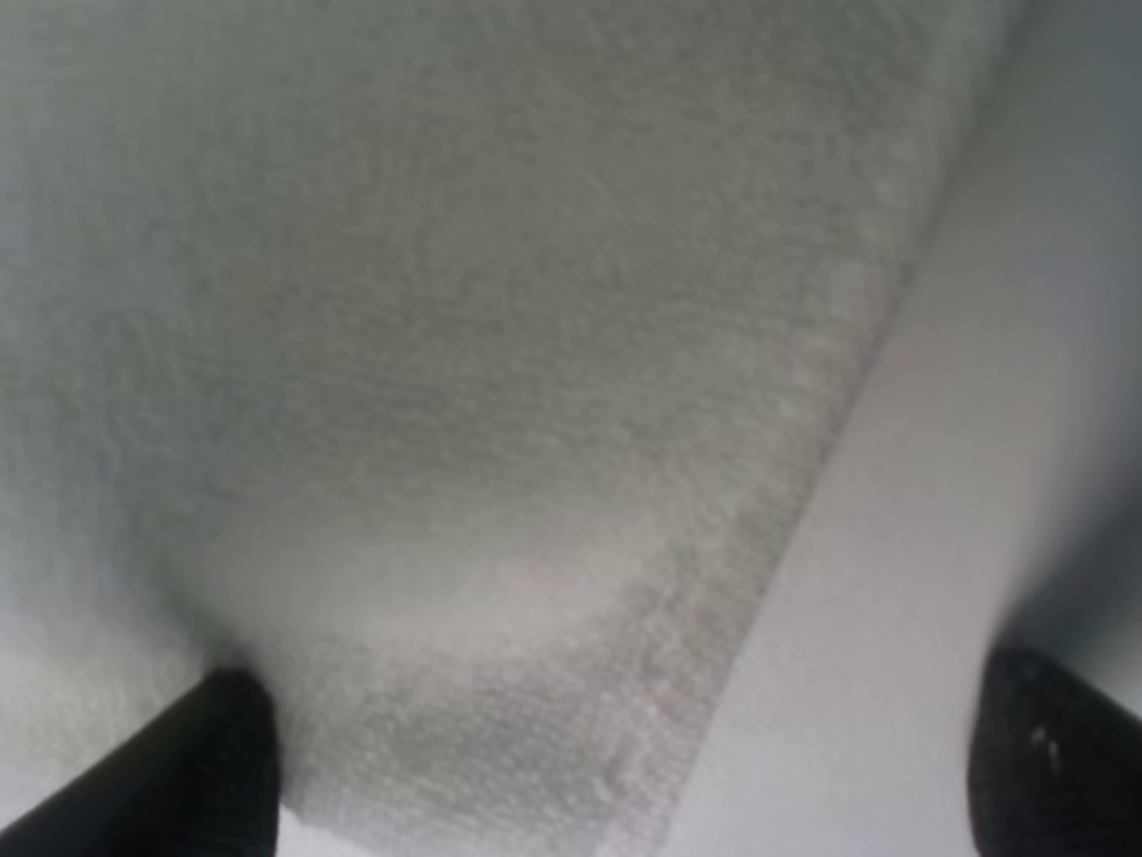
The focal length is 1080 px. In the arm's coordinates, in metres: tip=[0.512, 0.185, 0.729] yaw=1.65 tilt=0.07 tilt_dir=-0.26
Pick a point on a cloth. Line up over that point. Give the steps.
Cloth: at (441, 329)
Spot straight below the gripper: (610, 698)
Offset right in the image ≈ -0.017 m
Offset up in the image ≈ 0.044 m
Image right, in the arm's axes = (cos(yaw), sin(yaw)) = (cos(1.65), sin(1.65)) = (-0.079, 0.997)
Image up, in the arm's axes = (-sin(yaw), cos(yaw)) = (-0.997, -0.079)
Move = offset right × image right + offset up × image up = -0.017 × (-0.079, 0.997) + 0.044 × (-0.997, -0.079) = (-0.043, -0.020) m
Goal = tip + move = (0.512, 0.185) + (-0.043, -0.020) = (0.469, 0.165) m
Length of the move = √((-0.043)² + (-0.020)²) = 0.047 m
Lined up to begin with (within 0.02 m)? 0.047 ≥ 0.02, so no
